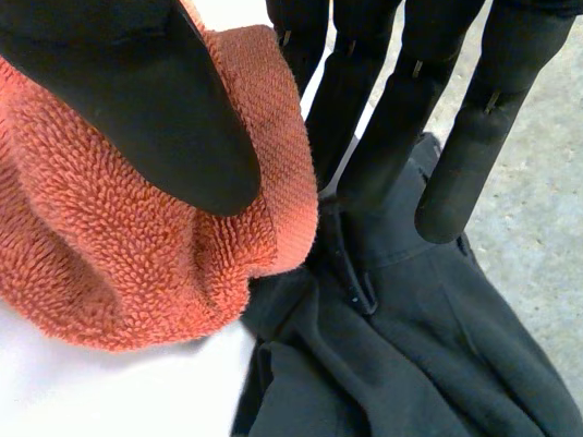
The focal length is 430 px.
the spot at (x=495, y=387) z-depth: 186mm
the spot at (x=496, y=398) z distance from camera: 180mm
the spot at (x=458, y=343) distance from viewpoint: 193mm
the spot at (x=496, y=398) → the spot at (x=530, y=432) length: 19mm
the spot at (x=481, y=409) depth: 179mm
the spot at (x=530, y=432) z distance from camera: 176mm
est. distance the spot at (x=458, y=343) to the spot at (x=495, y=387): 24mm
